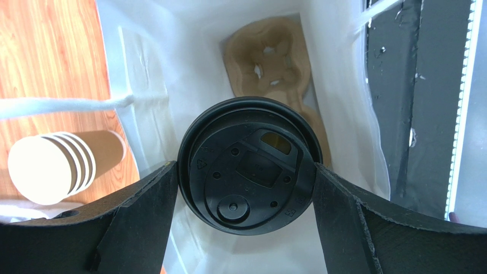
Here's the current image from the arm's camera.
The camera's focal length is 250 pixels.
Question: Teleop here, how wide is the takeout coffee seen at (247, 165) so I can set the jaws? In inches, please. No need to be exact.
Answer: roughly 3 inches

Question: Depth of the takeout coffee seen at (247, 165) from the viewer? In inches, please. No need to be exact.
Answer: roughly 5 inches

